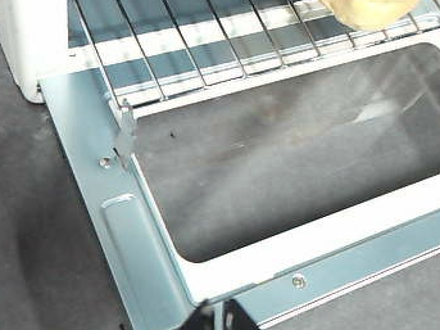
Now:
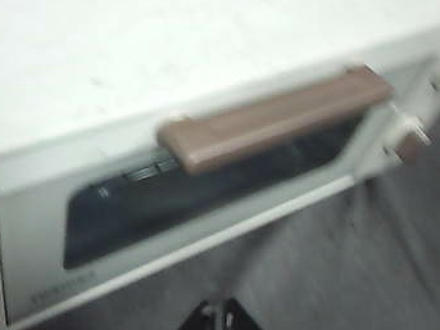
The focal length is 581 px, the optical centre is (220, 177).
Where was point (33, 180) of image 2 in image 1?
out of view
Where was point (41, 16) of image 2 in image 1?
out of view
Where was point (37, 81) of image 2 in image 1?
out of view
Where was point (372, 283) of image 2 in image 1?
out of view
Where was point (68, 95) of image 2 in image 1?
out of view
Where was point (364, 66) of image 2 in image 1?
out of view
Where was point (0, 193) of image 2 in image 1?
out of view
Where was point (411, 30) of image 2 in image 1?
out of view
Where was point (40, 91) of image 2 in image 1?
out of view
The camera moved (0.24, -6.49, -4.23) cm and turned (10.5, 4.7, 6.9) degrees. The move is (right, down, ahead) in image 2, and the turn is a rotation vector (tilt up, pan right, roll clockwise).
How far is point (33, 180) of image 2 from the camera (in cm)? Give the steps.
Same point in image 1: out of view, so can't triangulate
Depth ≈ 24.8 cm
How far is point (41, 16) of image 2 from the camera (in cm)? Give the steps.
Same point in image 1: out of view, so can't triangulate
Depth ≈ 27.2 cm
